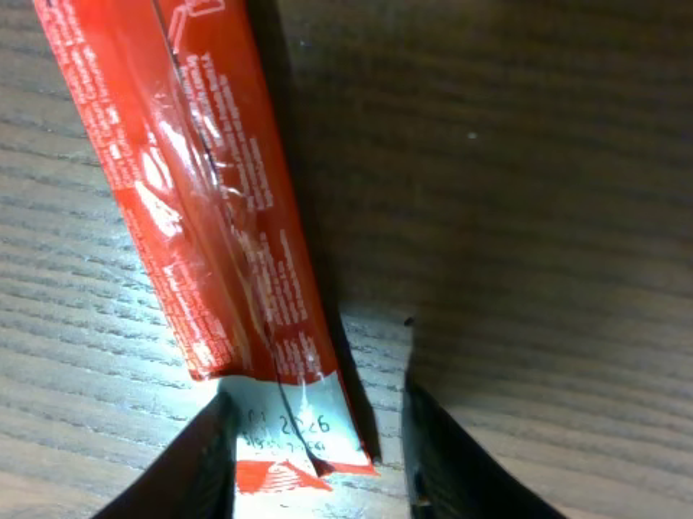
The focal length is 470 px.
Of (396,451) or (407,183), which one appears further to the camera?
(396,451)

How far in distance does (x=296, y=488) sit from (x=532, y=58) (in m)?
0.092

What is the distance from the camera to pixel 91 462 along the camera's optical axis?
10.5 centimetres

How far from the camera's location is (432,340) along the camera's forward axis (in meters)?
0.091

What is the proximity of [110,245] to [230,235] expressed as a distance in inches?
1.00

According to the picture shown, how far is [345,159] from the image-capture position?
0.077m

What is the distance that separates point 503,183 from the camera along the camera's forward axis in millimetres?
79

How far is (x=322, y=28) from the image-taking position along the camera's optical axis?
7.0 centimetres

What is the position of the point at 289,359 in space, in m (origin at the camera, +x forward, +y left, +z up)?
(0.086, 0.011, -0.019)

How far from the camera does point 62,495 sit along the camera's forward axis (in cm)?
11.0

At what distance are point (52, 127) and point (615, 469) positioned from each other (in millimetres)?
128

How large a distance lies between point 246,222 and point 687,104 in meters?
0.070

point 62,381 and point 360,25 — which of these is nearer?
point 360,25

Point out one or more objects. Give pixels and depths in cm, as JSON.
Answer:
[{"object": "sachet", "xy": [211, 216], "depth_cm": 7.6}]

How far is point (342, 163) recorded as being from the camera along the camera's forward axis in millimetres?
78

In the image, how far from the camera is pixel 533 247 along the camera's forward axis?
3.27 inches

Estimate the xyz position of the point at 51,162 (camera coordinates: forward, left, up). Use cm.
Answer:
(7.7, 5.2, 1.7)
